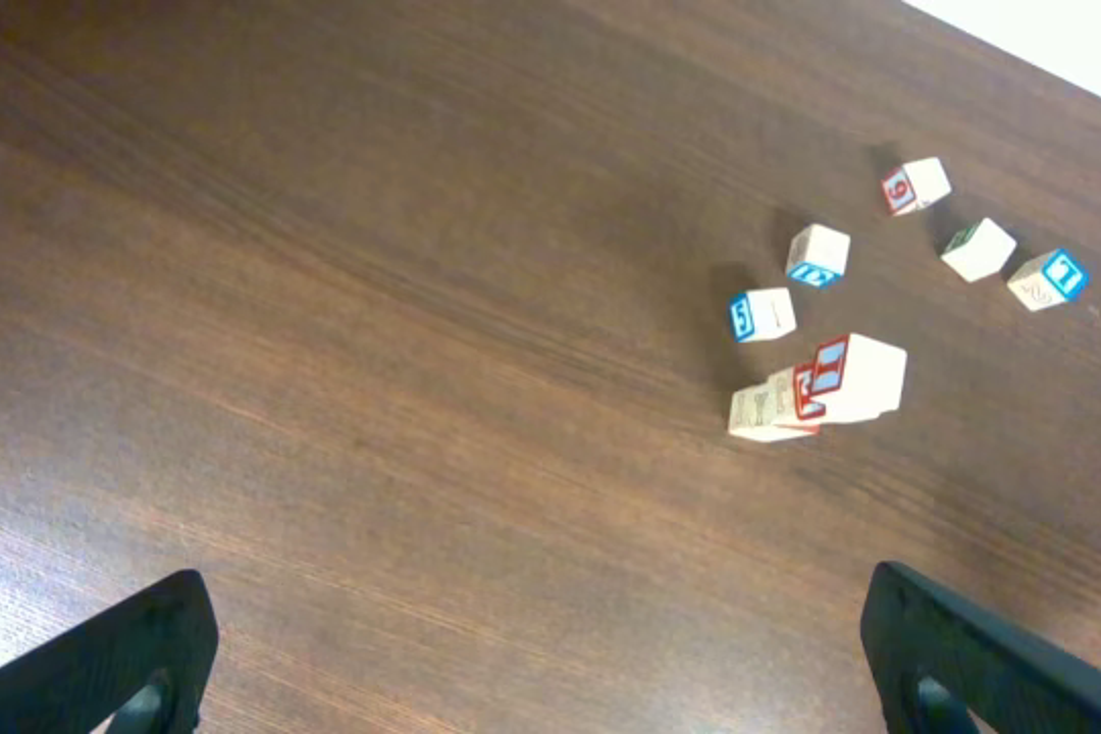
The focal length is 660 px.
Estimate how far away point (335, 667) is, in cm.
38.7
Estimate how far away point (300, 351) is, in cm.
42.0
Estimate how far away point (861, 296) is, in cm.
49.3
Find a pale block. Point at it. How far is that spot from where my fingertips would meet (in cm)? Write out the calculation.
Where the fingertips would meet: at (537, 602), depth ≈ 9.5 cm
Pale block: at (979, 251), depth ≈ 48.3 cm
Ahead = object depth - fingertip depth = 48.3 - 9.5 = 38.8 cm
Right of the fingertips ≈ 32.1 cm
Down from the fingertips ≈ -11.9 cm
Distance = √(ahead² + right² + down²) = √(38.8² + 32.1² + (-11.9)²) = 51.7 cm
